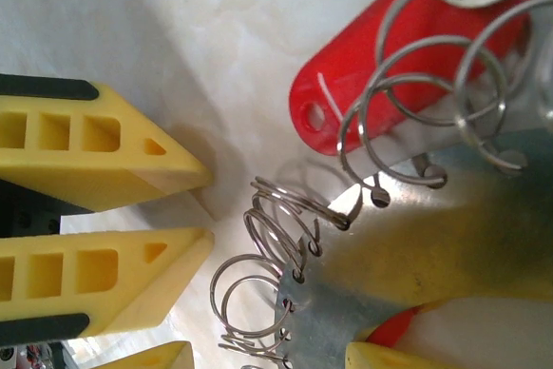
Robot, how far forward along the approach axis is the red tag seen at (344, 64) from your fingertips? Approx. 1.2 cm.
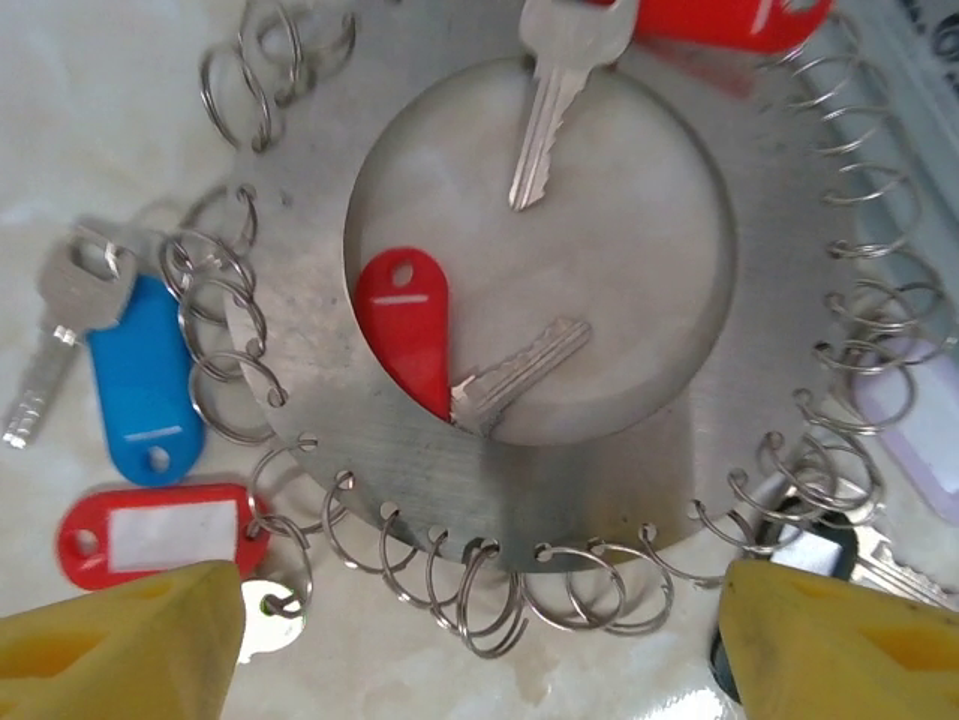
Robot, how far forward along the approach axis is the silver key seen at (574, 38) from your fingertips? Approx. 8.2 cm.
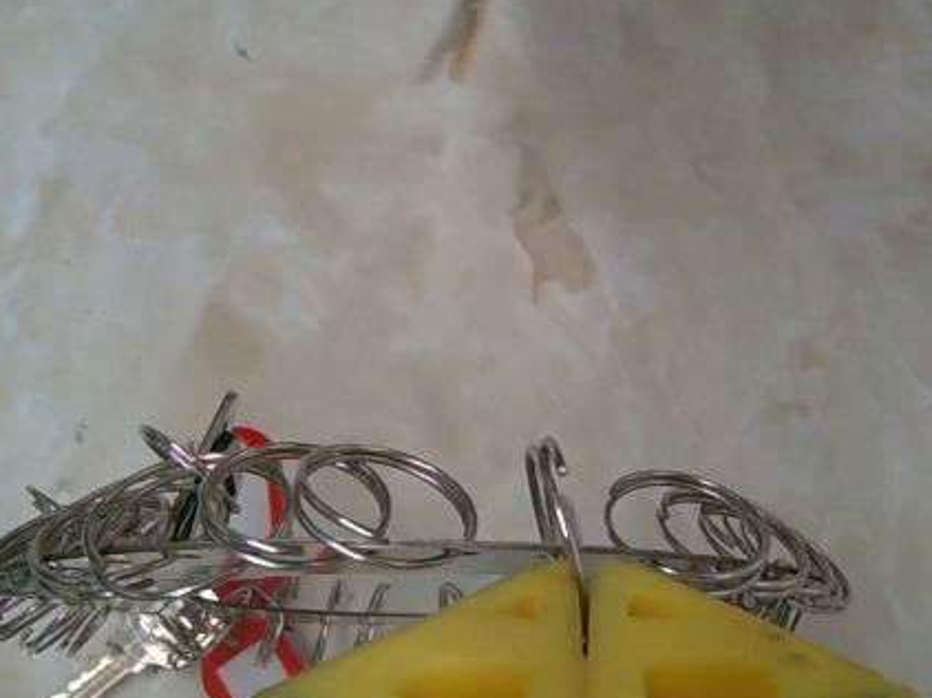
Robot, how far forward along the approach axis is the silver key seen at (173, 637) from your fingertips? Approx. 9.2 cm.
